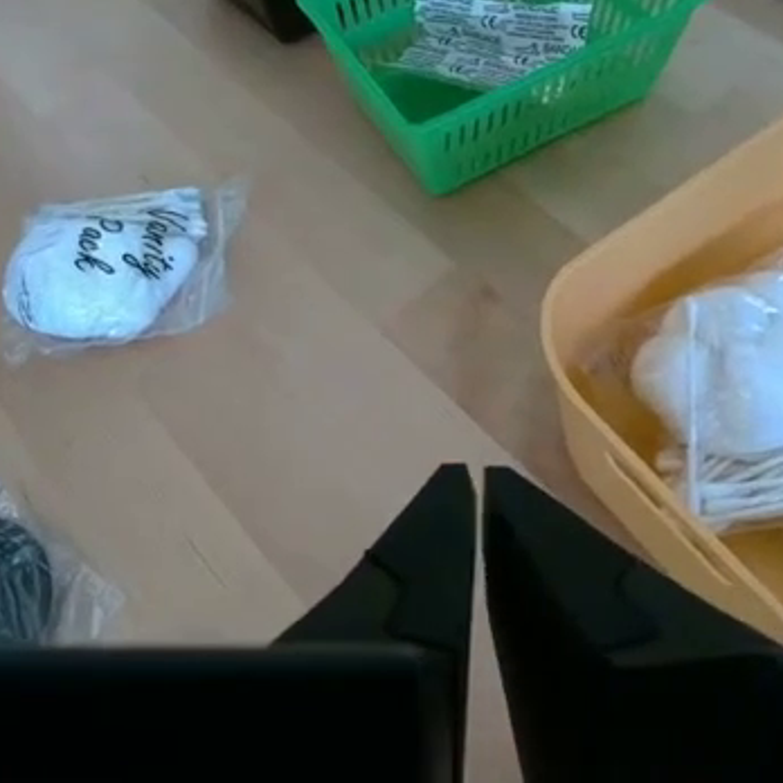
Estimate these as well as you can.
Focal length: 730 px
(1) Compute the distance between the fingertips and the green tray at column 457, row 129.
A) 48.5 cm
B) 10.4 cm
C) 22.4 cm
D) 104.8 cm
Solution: C
